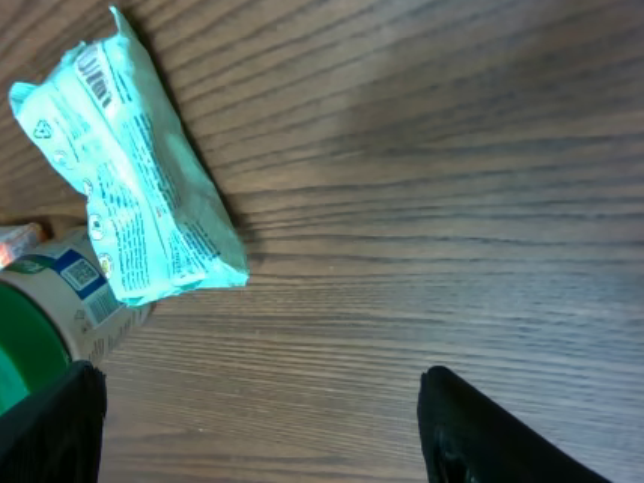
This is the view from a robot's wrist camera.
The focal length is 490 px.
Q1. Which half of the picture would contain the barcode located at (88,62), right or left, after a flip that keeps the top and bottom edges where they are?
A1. right

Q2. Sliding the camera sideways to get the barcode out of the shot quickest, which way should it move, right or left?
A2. right

